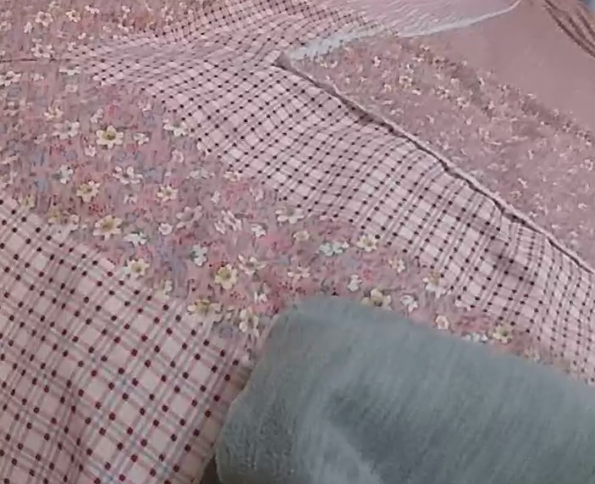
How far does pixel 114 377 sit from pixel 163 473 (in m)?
0.038

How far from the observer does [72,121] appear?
234mm

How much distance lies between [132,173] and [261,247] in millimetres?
71

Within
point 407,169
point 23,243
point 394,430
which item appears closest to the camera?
point 394,430

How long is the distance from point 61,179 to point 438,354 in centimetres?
17.5

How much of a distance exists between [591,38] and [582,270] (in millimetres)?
1722

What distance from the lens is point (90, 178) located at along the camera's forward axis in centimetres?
22.2

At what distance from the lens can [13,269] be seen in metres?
0.193

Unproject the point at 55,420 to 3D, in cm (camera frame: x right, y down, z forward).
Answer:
(-8.8, 5.7, 16.4)

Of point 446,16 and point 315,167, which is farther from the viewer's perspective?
point 446,16

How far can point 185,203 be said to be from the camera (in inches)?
9.14

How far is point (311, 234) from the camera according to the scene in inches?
9.35

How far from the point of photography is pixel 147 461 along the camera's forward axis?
0.524ft

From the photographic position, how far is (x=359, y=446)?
0.136m

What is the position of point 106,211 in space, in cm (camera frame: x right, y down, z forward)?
(-8.2, -1.7, 21.7)

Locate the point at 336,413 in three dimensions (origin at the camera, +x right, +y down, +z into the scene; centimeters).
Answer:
(1.1, 4.7, 13.8)

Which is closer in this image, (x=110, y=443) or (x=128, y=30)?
(x=110, y=443)

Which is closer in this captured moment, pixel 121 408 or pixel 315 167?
pixel 121 408

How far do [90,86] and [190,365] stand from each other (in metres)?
0.170

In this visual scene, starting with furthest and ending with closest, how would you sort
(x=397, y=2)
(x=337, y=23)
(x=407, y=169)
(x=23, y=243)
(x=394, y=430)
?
(x=397, y=2) → (x=337, y=23) → (x=407, y=169) → (x=23, y=243) → (x=394, y=430)

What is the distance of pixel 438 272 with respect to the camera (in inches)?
9.33

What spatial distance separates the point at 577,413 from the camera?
161 millimetres
